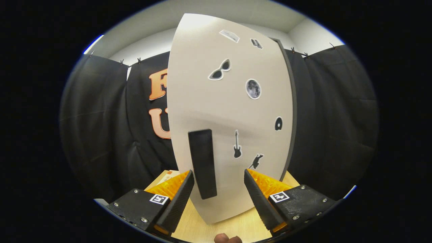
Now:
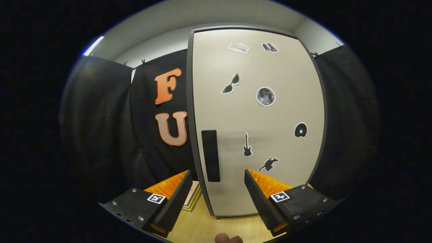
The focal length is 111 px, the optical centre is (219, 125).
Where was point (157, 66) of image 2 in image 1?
[152, 65]
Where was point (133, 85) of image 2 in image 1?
[128, 82]
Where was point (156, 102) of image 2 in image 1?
[150, 98]
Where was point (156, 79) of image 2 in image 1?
[150, 76]
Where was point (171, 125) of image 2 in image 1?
[163, 119]
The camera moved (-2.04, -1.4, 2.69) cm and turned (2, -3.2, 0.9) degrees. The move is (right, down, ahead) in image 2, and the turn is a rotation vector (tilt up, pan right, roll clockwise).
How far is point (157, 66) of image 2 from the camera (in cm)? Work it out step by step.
In image 1: (152, 65)
Lens distortion: too large to triangulate
Depth by eye ≈ 73.5 cm
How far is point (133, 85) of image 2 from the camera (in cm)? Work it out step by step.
In image 1: (128, 82)
Lens distortion: too large to triangulate
Depth by eye ≈ 75.3 cm
